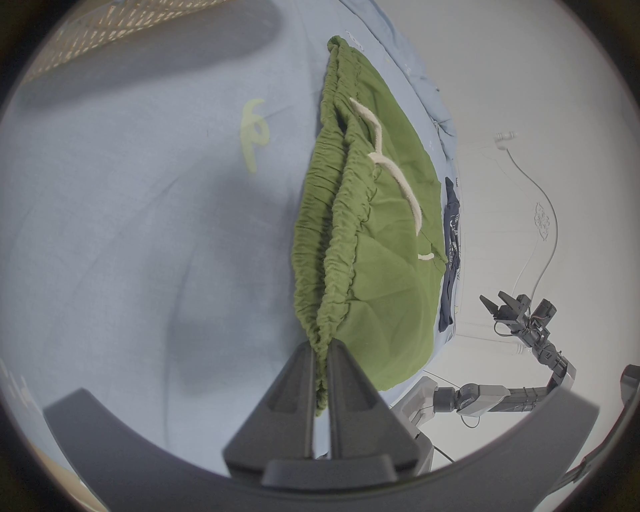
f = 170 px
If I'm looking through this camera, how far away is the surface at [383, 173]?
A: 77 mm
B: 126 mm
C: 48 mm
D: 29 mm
B

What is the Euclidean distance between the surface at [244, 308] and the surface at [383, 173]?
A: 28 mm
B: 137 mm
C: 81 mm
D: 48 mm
B

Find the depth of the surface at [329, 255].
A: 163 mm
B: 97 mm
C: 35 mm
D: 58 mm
B

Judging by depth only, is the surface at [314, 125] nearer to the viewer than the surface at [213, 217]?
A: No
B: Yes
A

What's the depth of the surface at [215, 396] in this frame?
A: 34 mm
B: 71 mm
B

